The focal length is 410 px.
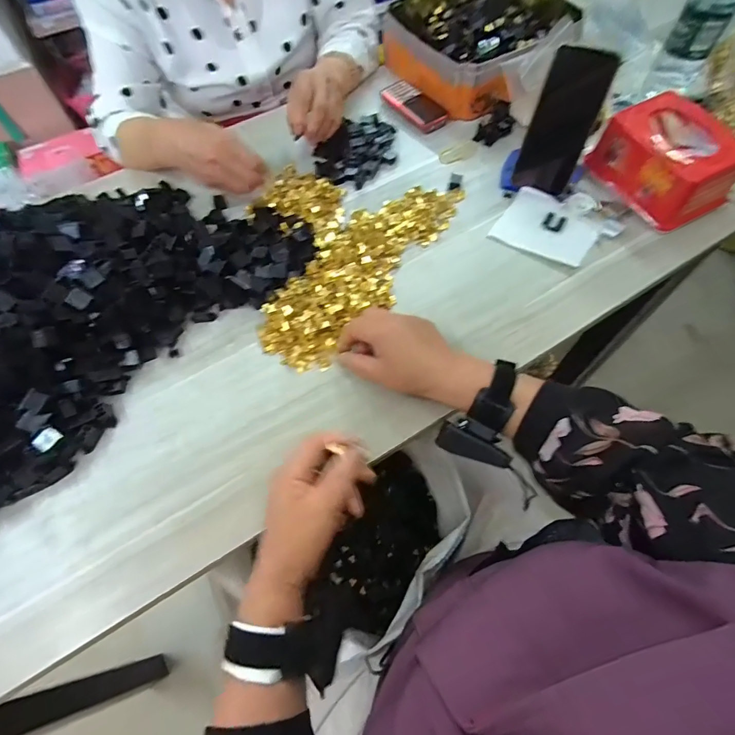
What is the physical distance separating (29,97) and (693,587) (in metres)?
2.00

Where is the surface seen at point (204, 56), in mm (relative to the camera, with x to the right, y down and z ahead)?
(-276, -527, 694)

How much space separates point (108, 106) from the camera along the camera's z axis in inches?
24.66

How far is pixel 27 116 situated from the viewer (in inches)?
54.90

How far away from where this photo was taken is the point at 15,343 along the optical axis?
40.5cm

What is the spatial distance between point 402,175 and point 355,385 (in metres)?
0.35

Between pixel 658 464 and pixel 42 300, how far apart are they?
56.7cm

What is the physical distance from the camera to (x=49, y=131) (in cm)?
145.3

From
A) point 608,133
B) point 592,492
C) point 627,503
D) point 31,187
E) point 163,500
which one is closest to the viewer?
point 627,503

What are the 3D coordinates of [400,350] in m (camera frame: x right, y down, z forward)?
(0.033, -0.017, 0.410)

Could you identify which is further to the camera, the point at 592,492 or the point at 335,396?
the point at 335,396

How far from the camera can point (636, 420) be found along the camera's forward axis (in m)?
0.33

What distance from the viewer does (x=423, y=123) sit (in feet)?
2.10

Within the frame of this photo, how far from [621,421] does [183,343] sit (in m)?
0.45

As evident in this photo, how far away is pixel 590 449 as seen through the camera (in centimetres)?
33.2

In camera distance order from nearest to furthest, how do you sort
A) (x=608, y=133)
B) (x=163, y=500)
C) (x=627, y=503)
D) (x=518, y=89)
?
(x=627, y=503), (x=163, y=500), (x=608, y=133), (x=518, y=89)

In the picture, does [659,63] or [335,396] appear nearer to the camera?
[335,396]

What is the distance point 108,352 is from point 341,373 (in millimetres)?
256

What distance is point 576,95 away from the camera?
19.02 inches

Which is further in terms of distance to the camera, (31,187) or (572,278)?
(31,187)

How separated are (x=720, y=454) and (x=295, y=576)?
311mm

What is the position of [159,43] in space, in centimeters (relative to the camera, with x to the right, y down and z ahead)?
(-33.2, -51.6, 65.3)

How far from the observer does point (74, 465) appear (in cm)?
41.5
